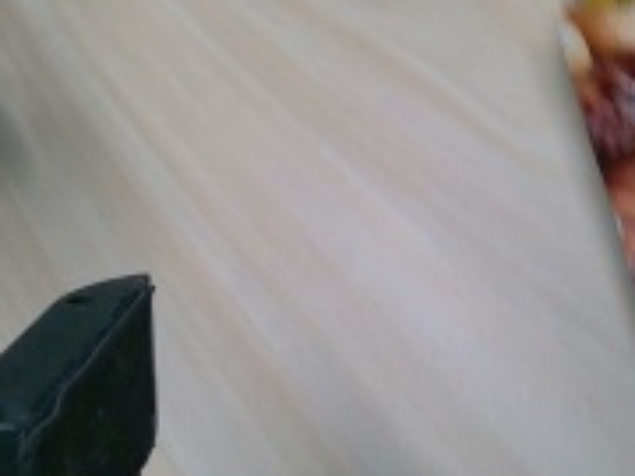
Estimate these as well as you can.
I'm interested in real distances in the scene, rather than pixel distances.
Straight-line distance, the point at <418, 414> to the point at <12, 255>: 12 centimetres.
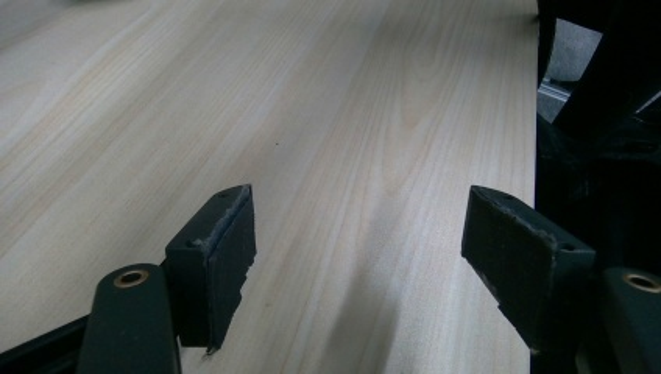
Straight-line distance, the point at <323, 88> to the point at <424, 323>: 12 centimetres.
